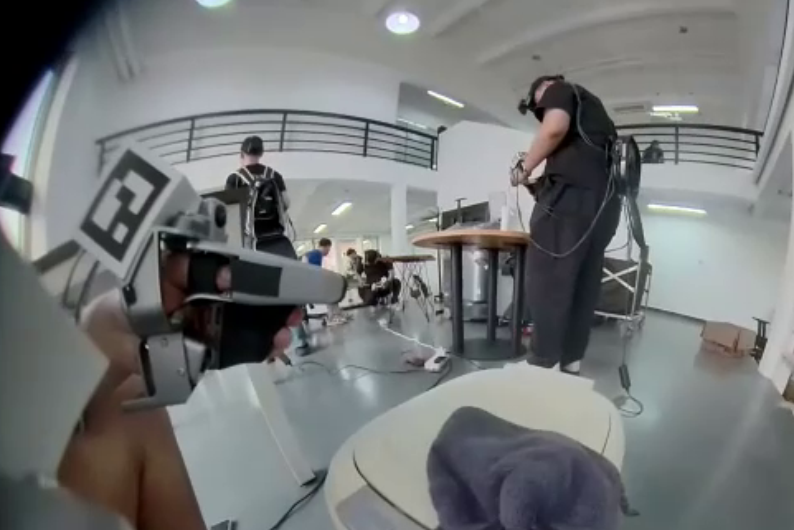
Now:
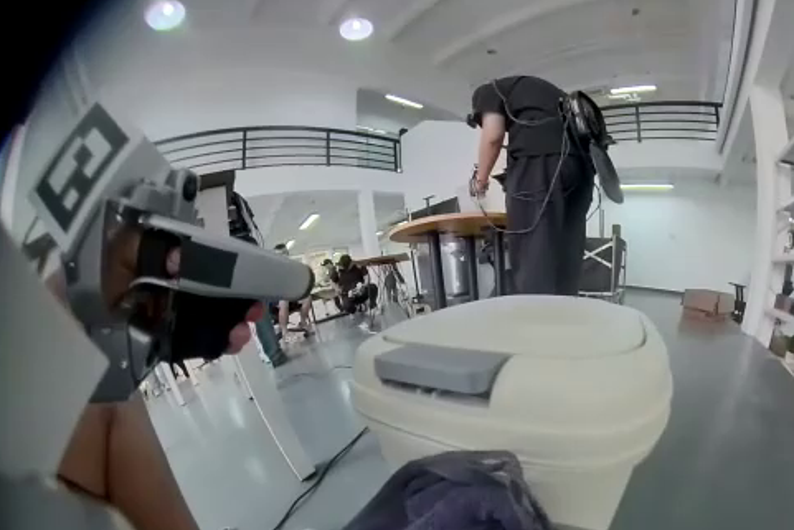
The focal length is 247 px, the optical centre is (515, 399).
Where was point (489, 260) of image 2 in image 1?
[511, 272]
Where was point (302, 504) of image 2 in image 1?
[300, 509]
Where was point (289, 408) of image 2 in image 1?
[299, 403]
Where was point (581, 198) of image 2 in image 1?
[607, 228]
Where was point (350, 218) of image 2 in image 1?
[382, 210]
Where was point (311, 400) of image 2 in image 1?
[320, 398]
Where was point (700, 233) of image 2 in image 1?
[729, 262]
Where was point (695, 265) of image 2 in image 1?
[721, 293]
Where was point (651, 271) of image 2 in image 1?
[675, 295]
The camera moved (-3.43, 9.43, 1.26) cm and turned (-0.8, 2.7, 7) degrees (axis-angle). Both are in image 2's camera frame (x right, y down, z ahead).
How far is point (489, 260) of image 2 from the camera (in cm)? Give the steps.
In image 1: (511, 272)
Lens distortion: too large to triangulate
Depth ≈ 206.2 cm
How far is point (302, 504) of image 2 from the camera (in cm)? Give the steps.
In image 1: (300, 509)
Lens distortion: too large to triangulate
Depth ≈ 48.2 cm
